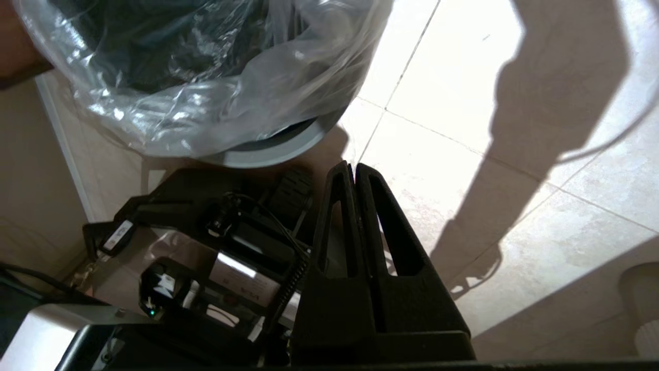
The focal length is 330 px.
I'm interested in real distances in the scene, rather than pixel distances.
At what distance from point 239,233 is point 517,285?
0.580 meters

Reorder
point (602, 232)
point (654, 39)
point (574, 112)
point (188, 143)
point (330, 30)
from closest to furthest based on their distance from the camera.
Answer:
1. point (330, 30)
2. point (188, 143)
3. point (654, 39)
4. point (574, 112)
5. point (602, 232)

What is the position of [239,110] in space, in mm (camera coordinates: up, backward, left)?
(52, -226, 61)

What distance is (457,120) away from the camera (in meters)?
0.495

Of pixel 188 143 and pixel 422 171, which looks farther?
pixel 422 171

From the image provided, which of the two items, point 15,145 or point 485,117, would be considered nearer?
point 485,117

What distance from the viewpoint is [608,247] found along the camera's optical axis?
55.8cm

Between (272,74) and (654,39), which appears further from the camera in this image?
(654,39)

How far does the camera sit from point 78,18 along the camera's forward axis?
0.840ft

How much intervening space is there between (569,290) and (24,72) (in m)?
1.104

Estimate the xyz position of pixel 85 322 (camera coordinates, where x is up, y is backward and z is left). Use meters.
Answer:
(-0.152, -0.366, 0.272)

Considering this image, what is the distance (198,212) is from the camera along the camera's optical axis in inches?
18.78

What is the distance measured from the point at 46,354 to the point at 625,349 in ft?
3.371

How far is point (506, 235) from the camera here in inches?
23.95

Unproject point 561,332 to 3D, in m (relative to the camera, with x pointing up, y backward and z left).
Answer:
(-0.330, -0.735, -0.530)

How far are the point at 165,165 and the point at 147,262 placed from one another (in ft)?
0.945

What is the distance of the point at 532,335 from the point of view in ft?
2.549

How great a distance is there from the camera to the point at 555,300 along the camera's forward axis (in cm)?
67.8

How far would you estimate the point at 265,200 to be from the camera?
0.564 m

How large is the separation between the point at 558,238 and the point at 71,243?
51.02 inches

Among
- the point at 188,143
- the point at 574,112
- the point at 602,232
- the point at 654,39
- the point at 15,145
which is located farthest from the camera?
the point at 15,145

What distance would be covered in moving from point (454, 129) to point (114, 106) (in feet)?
1.439

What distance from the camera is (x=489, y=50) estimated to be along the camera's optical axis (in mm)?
420
